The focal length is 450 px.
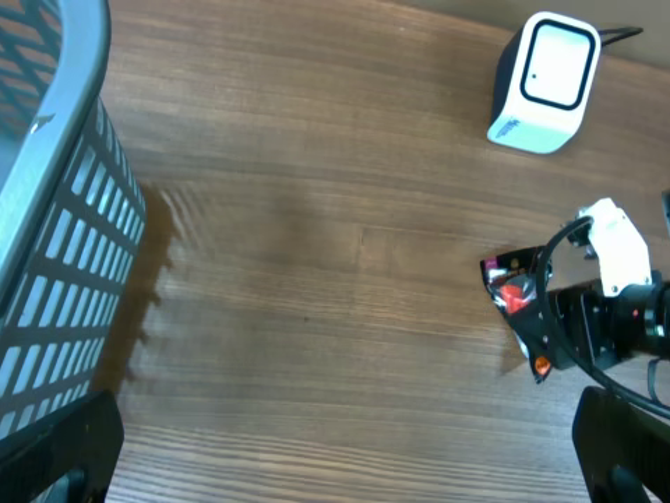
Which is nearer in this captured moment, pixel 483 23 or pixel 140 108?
pixel 140 108

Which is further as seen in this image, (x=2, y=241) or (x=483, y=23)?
(x=483, y=23)

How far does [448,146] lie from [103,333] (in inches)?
15.62

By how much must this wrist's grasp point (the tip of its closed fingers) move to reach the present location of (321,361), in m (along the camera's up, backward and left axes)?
(-0.075, -0.357, 0.015)

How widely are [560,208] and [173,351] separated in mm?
450

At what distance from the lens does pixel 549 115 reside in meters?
0.469

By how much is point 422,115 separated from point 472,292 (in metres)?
0.209

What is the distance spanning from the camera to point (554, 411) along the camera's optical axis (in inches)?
18.69

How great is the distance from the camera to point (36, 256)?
0.220m

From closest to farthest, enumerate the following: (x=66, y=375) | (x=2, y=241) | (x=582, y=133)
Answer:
(x=2, y=241), (x=66, y=375), (x=582, y=133)

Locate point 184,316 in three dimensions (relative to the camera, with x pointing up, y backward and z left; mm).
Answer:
(-63, -443, 145)

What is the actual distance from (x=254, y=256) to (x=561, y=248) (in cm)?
34.5

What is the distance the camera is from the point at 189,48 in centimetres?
49.5

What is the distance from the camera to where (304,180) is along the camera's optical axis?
1.591ft

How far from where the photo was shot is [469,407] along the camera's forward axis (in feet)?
1.521

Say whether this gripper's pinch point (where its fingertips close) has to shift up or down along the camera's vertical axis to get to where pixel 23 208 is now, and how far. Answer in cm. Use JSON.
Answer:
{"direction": "up", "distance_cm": 5.0}

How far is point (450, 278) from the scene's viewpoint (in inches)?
19.13

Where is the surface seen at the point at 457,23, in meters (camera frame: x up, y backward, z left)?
(0.279, -0.547, -0.150)

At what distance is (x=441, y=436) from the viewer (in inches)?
17.89

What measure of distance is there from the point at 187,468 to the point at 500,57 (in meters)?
0.567

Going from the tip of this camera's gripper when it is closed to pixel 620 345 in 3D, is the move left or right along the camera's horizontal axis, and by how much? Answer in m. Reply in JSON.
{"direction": "right", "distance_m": 0.223}

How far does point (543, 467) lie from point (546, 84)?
40.1 centimetres

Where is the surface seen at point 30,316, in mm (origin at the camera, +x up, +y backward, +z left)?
(-32, -229, 152)

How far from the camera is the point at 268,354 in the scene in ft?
1.467

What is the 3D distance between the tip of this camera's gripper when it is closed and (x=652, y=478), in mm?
55

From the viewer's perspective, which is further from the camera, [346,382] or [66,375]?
[346,382]

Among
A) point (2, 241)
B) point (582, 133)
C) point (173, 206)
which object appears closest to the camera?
point (2, 241)
